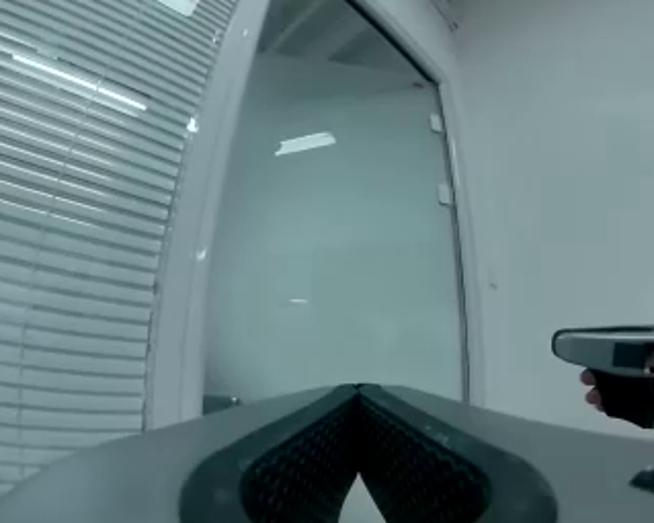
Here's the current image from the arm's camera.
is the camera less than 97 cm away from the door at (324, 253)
Yes
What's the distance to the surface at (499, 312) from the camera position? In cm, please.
108.0 cm
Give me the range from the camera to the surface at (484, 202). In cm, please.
120.1 cm
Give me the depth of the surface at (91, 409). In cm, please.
29.6 cm
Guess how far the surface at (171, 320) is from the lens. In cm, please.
36.5 cm
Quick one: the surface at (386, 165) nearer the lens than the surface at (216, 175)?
No
